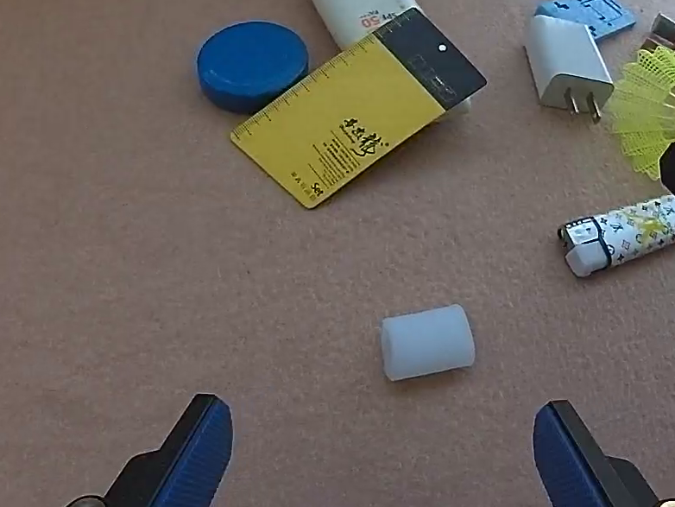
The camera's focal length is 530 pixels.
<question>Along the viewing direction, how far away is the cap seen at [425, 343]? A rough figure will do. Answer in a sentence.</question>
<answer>From the viewpoint of this photo, the cap seen at [425, 343] is 17 cm away.</answer>
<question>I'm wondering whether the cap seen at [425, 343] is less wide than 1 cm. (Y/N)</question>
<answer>N</answer>
